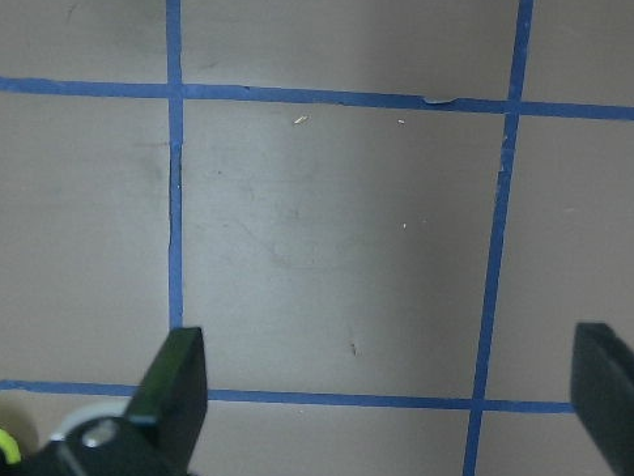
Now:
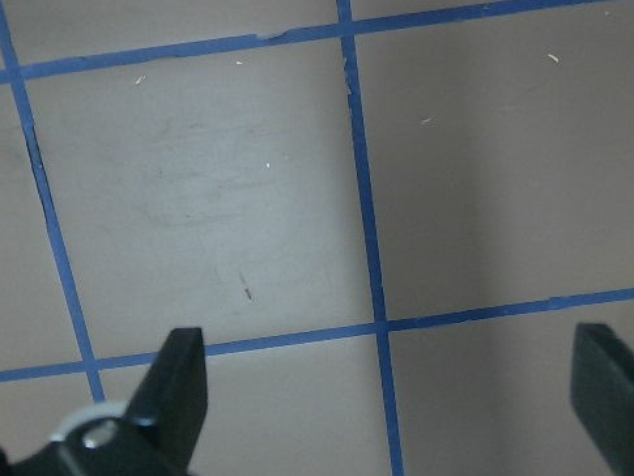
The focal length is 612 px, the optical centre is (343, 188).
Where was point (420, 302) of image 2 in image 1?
[521, 386]
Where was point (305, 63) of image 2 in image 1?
[465, 133]
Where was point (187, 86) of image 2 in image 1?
[344, 135]
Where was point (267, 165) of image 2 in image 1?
[403, 225]
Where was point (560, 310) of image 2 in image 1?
out of view
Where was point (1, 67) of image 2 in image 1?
[164, 81]
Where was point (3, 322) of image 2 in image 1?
[98, 334]
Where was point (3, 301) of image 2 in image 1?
[104, 313]
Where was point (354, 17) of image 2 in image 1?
[524, 98]
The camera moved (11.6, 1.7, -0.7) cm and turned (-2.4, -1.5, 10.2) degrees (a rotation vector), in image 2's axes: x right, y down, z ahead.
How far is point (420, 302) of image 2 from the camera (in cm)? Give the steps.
Match in image 1: (521, 386)
Lens distortion: small
Without the rotation = (521, 386) rotated by (2.4, 1.5, -10.2) degrees = (566, 324)
Shift in x = 566 − 420 = 146 px
Pixels from centre = 566 − 343 = 223 px
Depth = (focal length × move right − pixels from centre × move ahead) / shift = (612 × 11.6 − 223 × (-0.7)) / 146 = (7099.2 − (-156.1)) / 146 = 7255.3 / 146 = 49.7 cm
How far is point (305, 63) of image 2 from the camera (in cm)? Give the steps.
Match in image 1: (465, 133)
Lens distortion: small
Without the rotation = (465, 133) rotated by (2.4, 1.5, -10.2) degrees = (468, 84)
Shift in x = 468 − 305 = 163 px
Pixels from centre = 468 − 343 = 125 px
Depth = (focal length × move right − pixels from centre × move ahead) / shift = (612 × 11.6 − 125 × (-0.7)) / 163 = (7099.2 − (-87.5)) / 163 = 7186.7 / 163 = 44.1 cm
